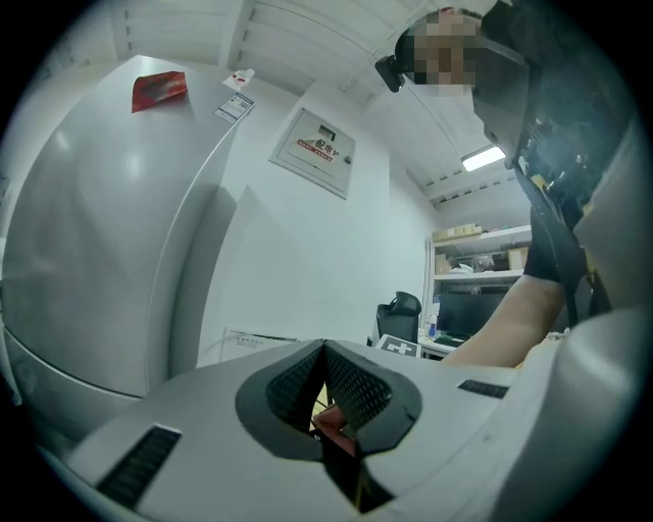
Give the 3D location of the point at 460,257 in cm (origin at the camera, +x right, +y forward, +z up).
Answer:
(194.9, 179.2, 6.9)

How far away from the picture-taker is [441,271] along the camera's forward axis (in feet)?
5.165

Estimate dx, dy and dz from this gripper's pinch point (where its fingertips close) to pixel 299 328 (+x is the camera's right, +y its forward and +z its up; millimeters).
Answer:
(-124, 548, -248)

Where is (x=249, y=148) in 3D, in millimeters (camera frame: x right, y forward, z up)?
(-483, 791, 730)

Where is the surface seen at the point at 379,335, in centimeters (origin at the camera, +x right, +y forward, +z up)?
(34.3, 89.5, -47.0)

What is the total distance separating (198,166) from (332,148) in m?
0.846

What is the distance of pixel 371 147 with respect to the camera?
1062 mm

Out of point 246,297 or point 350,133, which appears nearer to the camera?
point 246,297

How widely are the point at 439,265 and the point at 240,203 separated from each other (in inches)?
80.00

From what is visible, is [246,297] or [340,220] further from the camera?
[340,220]

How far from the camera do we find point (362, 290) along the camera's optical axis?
0.861 meters

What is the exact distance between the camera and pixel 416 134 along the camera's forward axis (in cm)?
129.5

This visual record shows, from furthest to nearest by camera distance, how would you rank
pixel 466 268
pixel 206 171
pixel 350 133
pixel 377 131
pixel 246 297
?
1. pixel 466 268
2. pixel 377 131
3. pixel 350 133
4. pixel 246 297
5. pixel 206 171

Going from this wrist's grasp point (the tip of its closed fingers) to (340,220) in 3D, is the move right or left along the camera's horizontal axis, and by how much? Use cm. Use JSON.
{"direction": "right", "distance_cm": 7.4}

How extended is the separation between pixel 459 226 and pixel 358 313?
62.49 inches

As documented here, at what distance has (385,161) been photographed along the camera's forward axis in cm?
113.1

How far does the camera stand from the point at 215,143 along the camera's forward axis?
26.9 centimetres

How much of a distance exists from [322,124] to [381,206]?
2.280ft

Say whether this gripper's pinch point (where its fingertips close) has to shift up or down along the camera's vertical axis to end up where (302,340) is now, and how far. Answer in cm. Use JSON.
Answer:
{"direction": "down", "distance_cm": 30.5}

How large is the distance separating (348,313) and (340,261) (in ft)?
0.932

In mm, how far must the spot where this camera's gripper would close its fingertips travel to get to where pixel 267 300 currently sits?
558

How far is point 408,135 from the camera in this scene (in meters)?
1.343

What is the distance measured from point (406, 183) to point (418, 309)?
158.7cm

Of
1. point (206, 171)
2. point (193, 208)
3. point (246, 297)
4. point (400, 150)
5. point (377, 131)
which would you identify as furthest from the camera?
point (400, 150)

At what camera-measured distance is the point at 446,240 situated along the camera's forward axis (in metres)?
1.540

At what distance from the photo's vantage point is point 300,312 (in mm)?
667

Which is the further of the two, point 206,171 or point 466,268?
point 466,268
